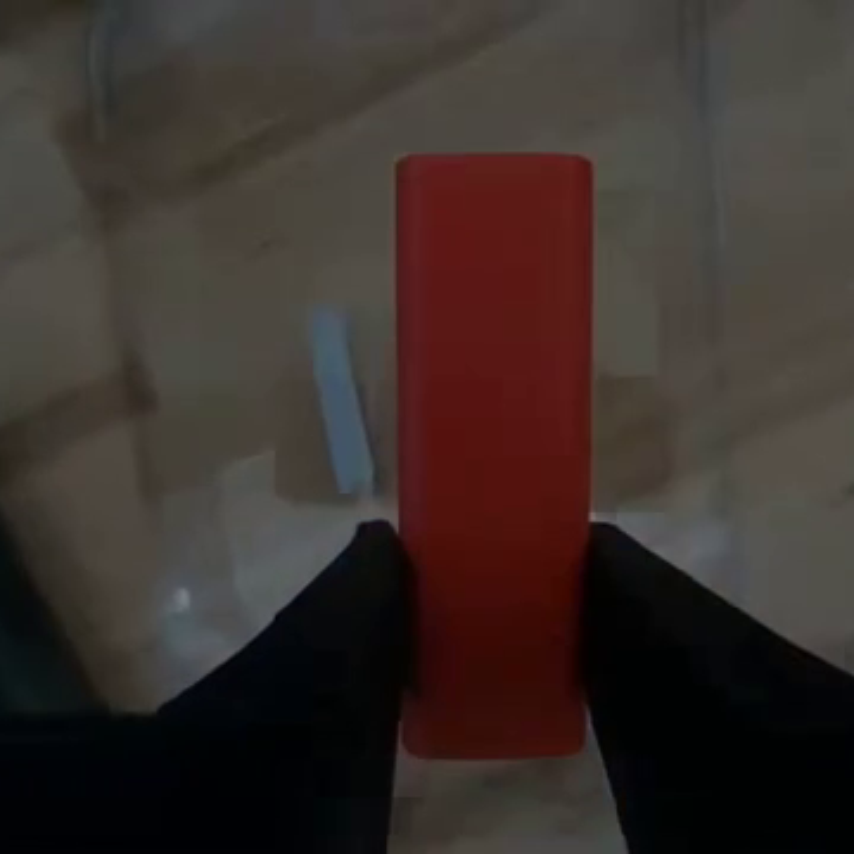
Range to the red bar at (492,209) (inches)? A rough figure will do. 4 inches.
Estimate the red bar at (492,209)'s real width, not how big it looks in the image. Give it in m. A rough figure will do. 0.02 metres.
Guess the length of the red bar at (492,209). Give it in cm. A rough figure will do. 7 centimetres.
